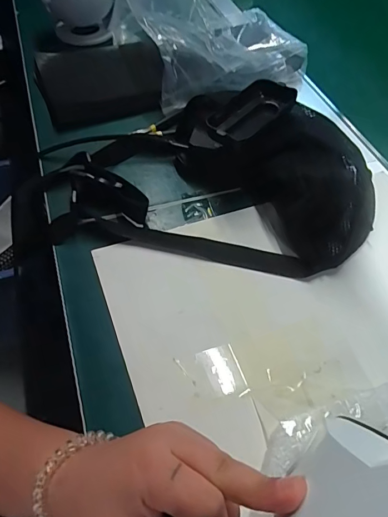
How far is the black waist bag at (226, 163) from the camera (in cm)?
39.8
